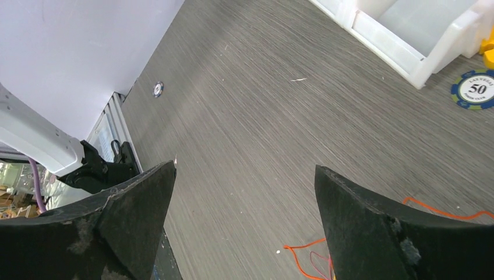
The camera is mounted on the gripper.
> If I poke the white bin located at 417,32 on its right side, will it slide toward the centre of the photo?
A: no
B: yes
B
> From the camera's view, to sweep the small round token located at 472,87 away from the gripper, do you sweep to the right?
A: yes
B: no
A
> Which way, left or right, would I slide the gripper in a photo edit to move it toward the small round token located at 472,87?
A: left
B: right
B
